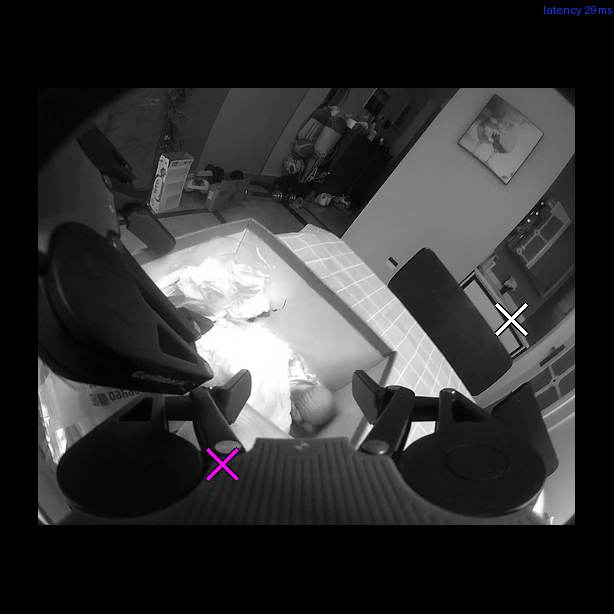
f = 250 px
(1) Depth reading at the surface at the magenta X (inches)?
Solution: Roughly 1.9 inches.
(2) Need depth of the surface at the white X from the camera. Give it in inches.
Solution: Approximately 55.5 inches.
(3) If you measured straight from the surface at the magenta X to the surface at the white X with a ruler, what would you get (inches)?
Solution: I get 81.9 inches.
